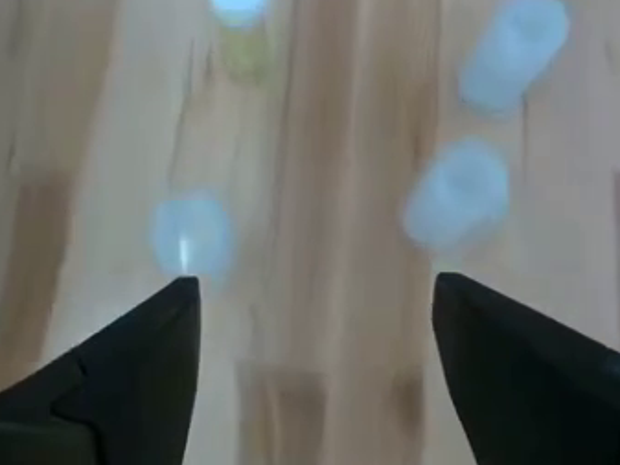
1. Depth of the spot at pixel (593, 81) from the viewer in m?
0.318 metres, roughly.
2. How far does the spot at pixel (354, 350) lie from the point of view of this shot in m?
The camera is 0.278 metres from the spot at pixel (354, 350).
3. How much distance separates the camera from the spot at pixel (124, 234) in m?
It's about 0.285 metres away.
